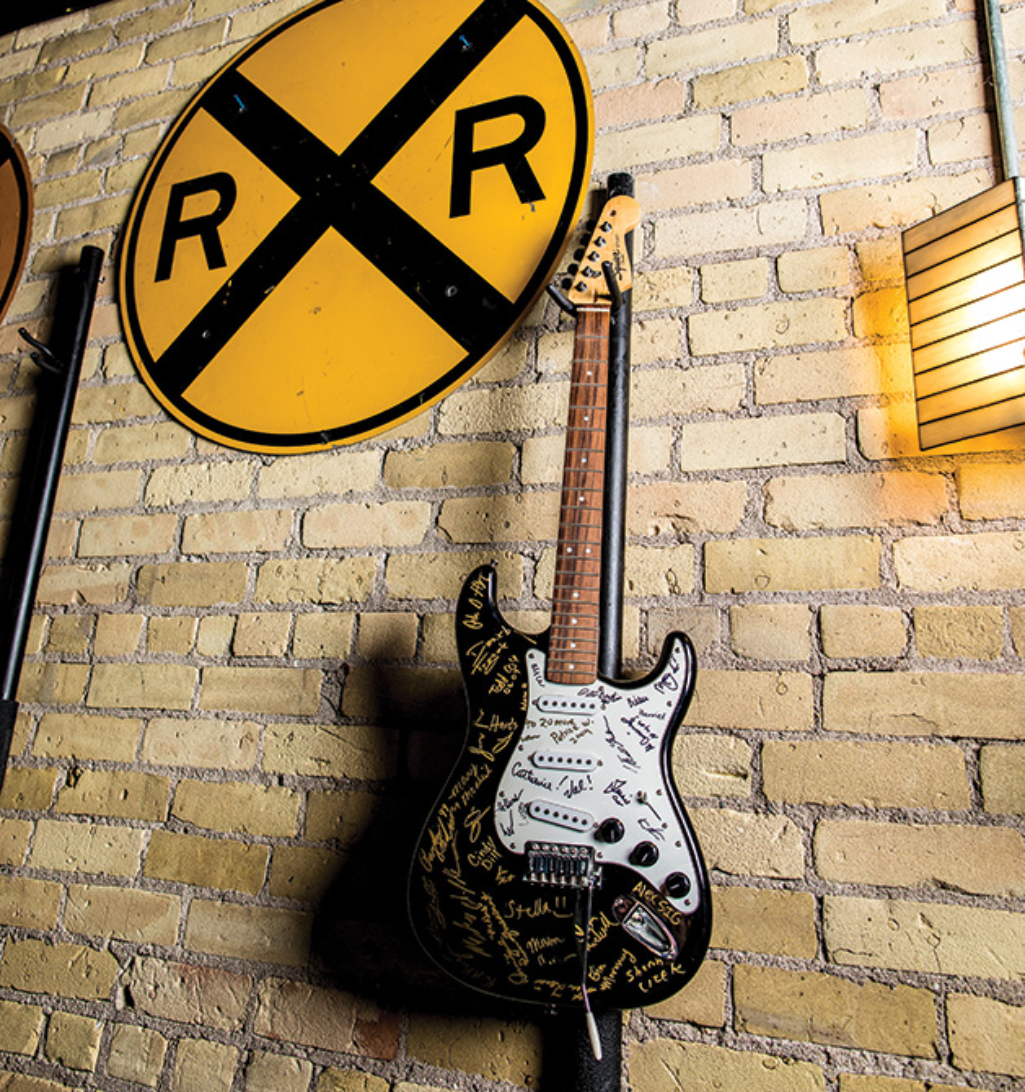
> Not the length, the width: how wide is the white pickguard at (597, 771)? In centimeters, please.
18.8 cm
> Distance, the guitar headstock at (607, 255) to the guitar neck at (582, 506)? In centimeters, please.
34.1 cm
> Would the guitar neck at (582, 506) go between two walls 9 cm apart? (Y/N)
Y
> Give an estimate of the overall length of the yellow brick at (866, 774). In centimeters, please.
23.6 cm
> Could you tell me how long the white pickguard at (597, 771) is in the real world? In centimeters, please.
31.7 cm
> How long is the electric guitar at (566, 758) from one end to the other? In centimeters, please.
84.9 cm
